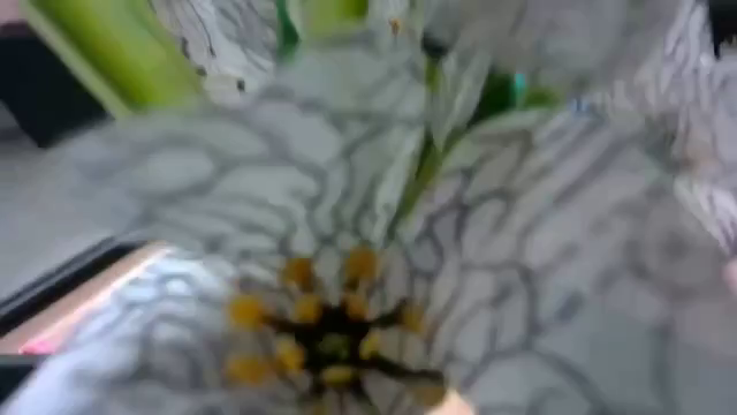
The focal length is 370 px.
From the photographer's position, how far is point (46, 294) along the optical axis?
0.314m

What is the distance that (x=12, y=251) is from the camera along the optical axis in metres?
1.500

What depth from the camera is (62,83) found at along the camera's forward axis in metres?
1.991

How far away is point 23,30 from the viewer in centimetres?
180.1

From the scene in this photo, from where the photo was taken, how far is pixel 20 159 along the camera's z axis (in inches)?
77.86

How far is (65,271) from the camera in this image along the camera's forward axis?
0.325m

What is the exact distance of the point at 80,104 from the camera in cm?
209.0

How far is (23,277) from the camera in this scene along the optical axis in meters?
1.397
